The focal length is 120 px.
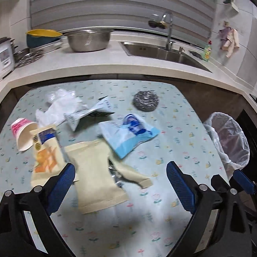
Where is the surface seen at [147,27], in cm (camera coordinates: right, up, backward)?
(18.1, 83.5, -75.1)

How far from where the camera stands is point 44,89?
0.393 m

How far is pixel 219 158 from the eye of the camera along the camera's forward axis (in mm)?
268

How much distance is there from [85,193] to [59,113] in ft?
0.750

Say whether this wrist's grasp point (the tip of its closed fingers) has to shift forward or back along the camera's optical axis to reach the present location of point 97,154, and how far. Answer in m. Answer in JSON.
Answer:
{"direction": "forward", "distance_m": 0.081}

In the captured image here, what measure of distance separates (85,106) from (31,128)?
16.1 cm

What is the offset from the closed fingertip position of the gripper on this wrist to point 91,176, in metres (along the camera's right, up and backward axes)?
(-0.052, -0.047, -0.057)

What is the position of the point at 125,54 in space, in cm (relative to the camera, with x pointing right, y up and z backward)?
(-1.1, 34.7, -50.0)

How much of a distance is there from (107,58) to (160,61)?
0.251 metres

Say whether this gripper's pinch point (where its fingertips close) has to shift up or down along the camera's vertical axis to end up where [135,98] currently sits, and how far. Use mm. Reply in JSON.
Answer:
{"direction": "up", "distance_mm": 120}

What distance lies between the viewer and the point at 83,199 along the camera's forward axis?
16.7 cm

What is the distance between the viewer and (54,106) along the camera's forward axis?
0.299 metres

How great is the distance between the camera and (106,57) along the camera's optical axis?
45.7 cm

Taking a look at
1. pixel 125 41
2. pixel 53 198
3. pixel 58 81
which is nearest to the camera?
pixel 53 198

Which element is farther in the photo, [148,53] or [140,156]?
[148,53]

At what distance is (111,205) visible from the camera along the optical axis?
18.4cm

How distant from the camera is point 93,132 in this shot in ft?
0.924

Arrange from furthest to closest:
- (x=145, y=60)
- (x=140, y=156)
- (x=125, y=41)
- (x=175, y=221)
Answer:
1. (x=125, y=41)
2. (x=145, y=60)
3. (x=140, y=156)
4. (x=175, y=221)

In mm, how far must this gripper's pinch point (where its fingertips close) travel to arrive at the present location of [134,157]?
126

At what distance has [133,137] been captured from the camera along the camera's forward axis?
0.749 feet

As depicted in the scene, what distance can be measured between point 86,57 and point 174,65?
16.09 inches

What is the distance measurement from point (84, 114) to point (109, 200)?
172 millimetres

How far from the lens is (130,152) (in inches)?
10.17

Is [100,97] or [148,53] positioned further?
[148,53]

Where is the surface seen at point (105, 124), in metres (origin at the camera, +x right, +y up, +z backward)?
(-0.044, 0.008, -0.234)

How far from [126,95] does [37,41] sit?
0.693m

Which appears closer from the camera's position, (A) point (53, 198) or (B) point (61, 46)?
(A) point (53, 198)
